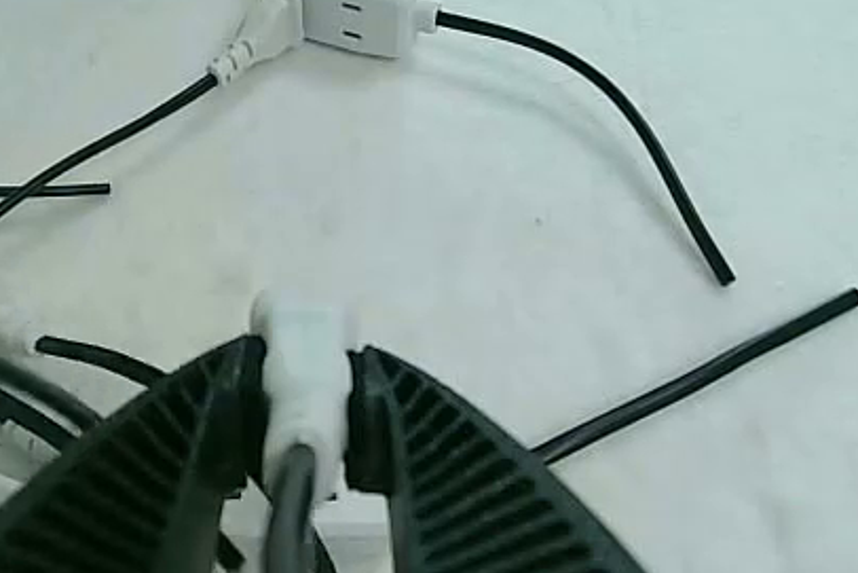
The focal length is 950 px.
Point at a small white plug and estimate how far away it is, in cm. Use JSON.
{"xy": [305, 371], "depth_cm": 13.0}
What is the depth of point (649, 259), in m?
0.268
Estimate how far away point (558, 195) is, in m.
0.280
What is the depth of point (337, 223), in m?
0.277
